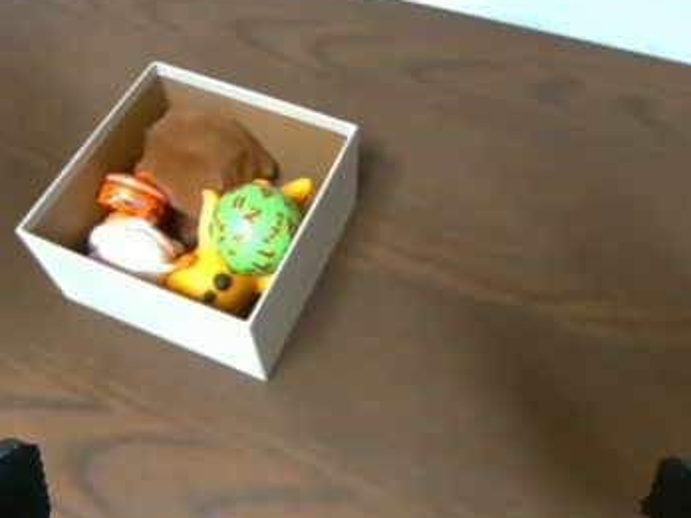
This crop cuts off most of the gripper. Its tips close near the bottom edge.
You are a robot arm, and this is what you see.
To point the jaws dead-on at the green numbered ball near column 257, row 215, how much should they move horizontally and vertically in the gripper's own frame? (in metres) Left: 0.059 m, then down: 0.078 m
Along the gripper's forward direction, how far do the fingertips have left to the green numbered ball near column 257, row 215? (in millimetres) ~333 mm
